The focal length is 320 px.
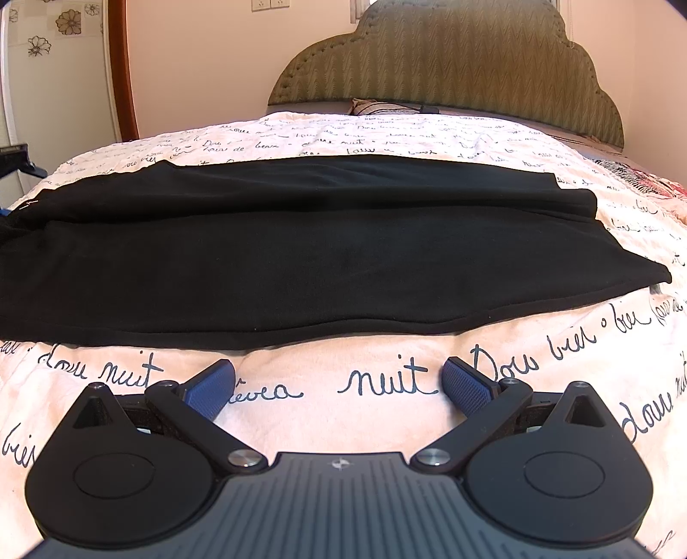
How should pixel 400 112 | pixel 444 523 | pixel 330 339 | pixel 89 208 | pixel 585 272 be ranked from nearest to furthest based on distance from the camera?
pixel 444 523 → pixel 330 339 → pixel 585 272 → pixel 89 208 → pixel 400 112

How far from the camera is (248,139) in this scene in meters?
0.479

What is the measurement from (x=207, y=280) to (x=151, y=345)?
5.6cm

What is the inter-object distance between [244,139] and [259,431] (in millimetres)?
493

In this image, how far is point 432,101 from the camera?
4.164 feet

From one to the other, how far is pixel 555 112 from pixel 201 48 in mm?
1811

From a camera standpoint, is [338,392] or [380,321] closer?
[338,392]

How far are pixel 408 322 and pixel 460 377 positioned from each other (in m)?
0.048

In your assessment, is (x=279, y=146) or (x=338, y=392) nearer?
(x=338, y=392)

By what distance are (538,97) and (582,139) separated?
0.360 metres

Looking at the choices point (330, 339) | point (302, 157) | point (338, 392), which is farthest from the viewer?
point (302, 157)

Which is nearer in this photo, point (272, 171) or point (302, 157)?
point (272, 171)

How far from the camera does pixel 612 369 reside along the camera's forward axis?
126 millimetres

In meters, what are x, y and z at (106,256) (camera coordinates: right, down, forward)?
(-0.189, -0.027, 0.208)

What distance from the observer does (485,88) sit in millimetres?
1216

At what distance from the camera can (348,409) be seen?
12.5cm

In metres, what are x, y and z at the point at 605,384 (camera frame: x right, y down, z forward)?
(0.136, 0.048, 0.120)

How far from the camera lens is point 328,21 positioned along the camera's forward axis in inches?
41.54

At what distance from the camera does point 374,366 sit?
143 mm

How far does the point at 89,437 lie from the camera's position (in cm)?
5.1

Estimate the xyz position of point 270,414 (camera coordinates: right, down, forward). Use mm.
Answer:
(-29, 50, 122)

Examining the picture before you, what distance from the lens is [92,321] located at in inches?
6.08

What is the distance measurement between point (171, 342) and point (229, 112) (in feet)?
4.944
